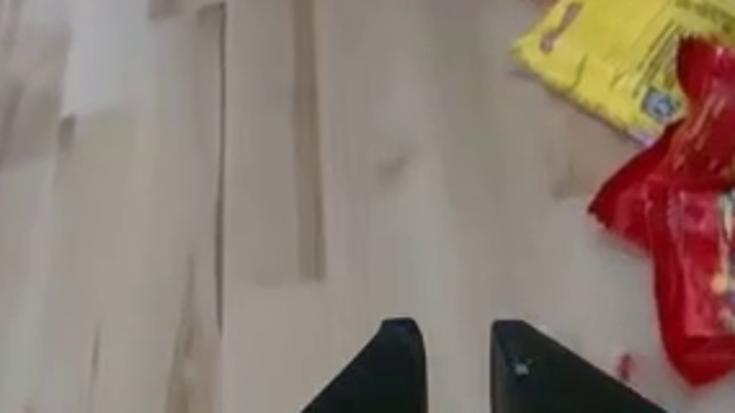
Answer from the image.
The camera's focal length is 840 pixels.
What's the camera's distance to the spot at (679,321)? Roughly is fine. Don't use digits.

ten inches

More than 8 inches between the camera and the spot at (104,326)? Answer yes or no.

yes

The spot at (429,1) and the spot at (305,380): which one is nearer to the camera?

the spot at (305,380)

